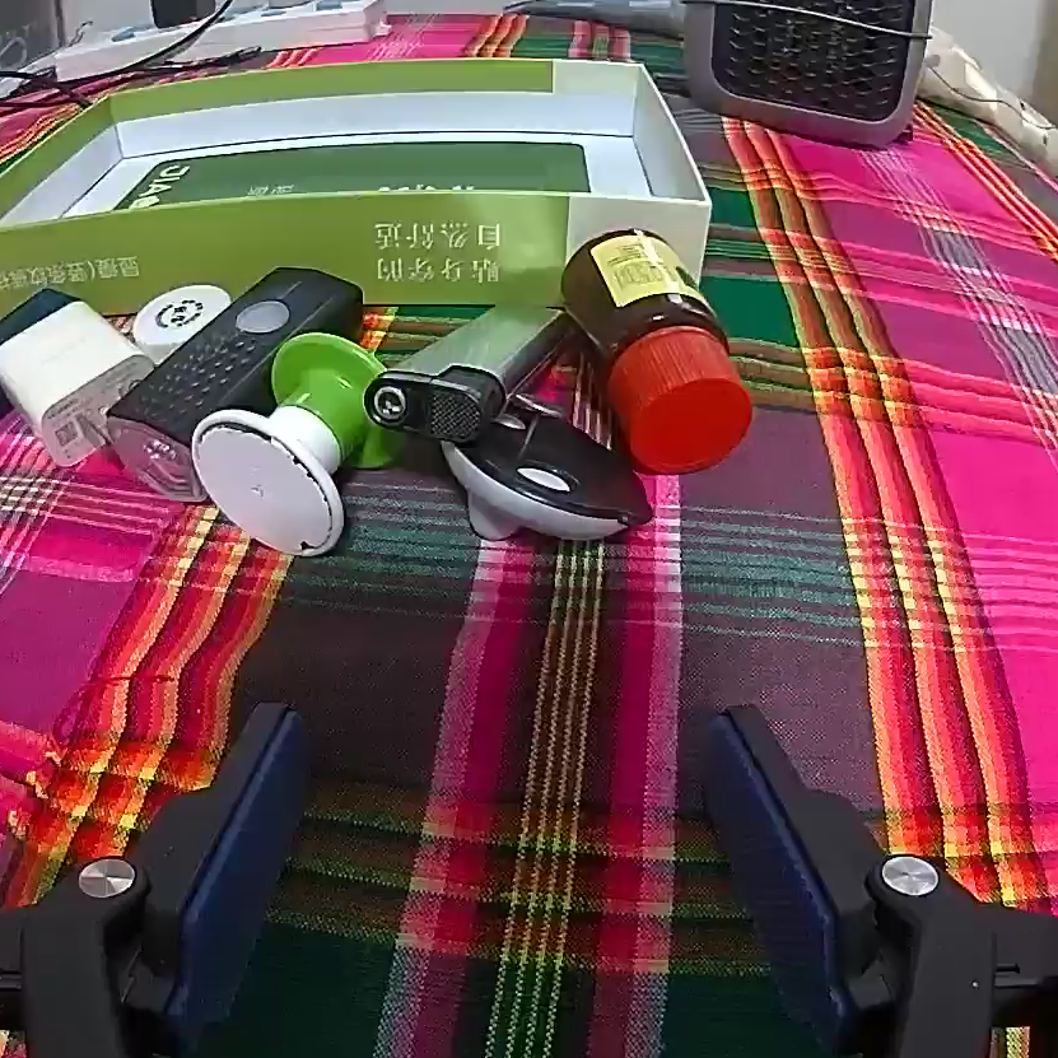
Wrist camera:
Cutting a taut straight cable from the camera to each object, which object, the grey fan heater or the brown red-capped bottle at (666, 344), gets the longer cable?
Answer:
The grey fan heater
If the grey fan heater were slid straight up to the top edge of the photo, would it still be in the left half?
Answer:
No
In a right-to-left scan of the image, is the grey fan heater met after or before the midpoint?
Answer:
Before
